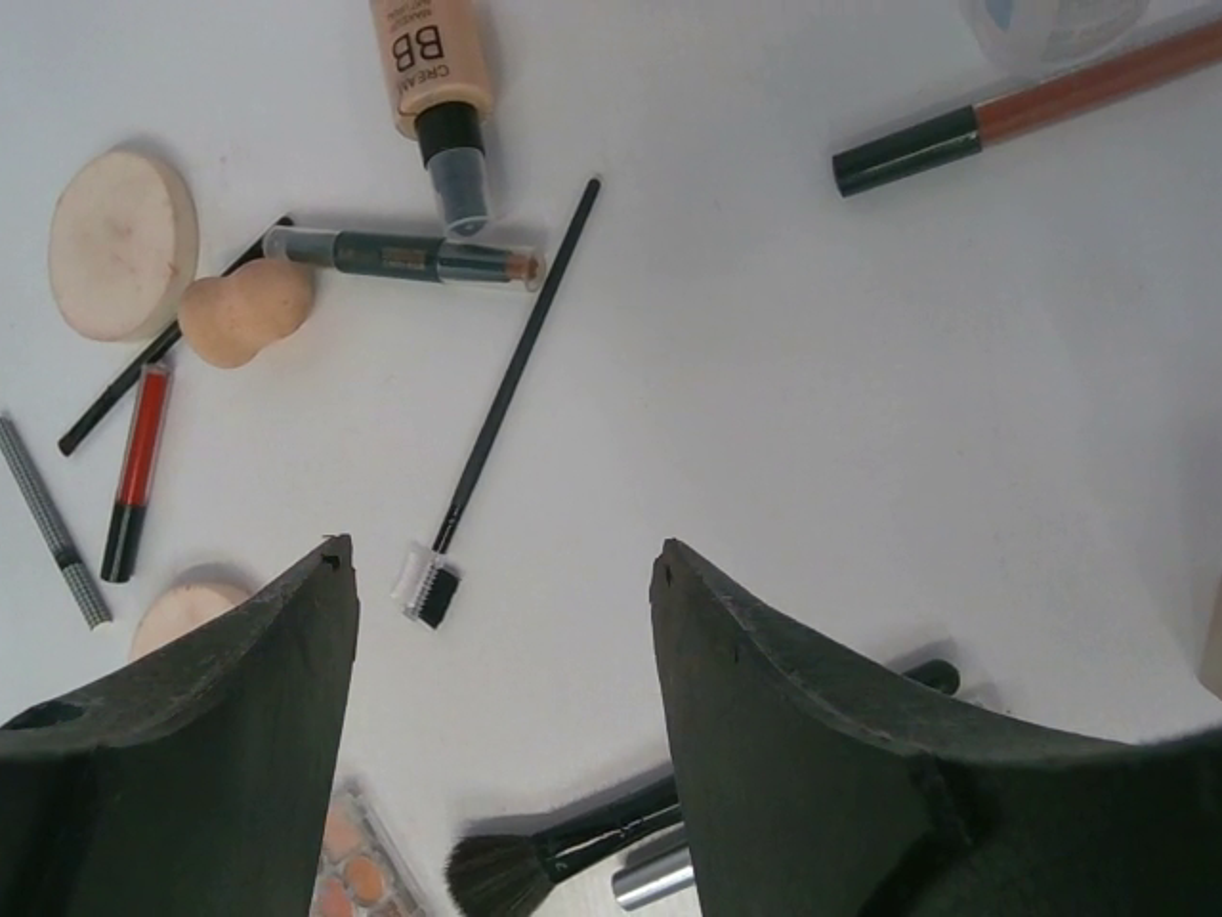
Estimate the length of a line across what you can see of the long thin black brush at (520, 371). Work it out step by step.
True size ≈ 17.4 cm
Endpoints: (413, 617), (601, 188)
Size in the image = sqrt((601 - 413)^2 + (617 - 188)^2) = 468 px
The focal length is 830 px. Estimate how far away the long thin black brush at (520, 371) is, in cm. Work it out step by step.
Depth = focal length * true size / size in the image = 830 * 17.4 / 468 = 30.9 cm
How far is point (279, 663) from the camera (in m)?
0.098
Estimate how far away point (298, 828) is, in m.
0.107
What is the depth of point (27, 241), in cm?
42.7
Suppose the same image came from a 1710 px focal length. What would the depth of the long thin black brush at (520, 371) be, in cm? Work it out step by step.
Depth = focal length * true size / size in the image = 1710 * 17.4 / 468 = 63.6 cm
